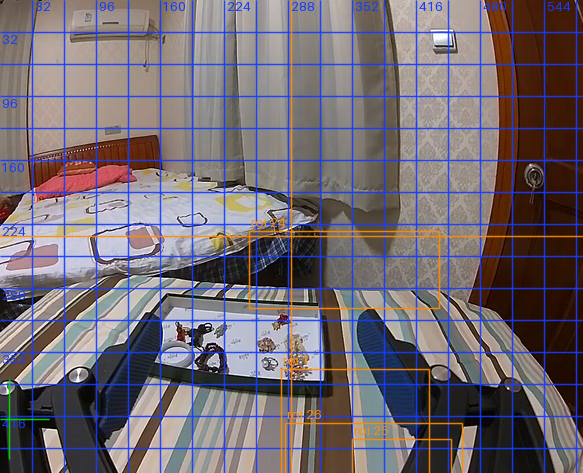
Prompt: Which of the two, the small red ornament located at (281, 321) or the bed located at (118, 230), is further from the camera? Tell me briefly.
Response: My answer is the bed.

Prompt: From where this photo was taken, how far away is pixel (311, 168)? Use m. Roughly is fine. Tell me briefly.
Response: Around 1.14 metres.

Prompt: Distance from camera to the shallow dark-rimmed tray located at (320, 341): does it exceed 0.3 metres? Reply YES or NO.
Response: YES

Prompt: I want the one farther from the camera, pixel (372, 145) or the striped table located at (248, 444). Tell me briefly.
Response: It would be pixel (372, 145).

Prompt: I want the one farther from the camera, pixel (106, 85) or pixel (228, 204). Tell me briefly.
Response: Farther: pixel (106, 85)

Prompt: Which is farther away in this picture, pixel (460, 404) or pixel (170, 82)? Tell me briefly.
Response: Pixel (170, 82).

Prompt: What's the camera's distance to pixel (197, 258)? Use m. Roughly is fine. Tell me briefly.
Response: Pixel (197, 258) sits about 0.93 metres away.

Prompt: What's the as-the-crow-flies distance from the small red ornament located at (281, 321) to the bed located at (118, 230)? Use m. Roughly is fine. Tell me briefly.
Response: My estimate is 0.73 metres.

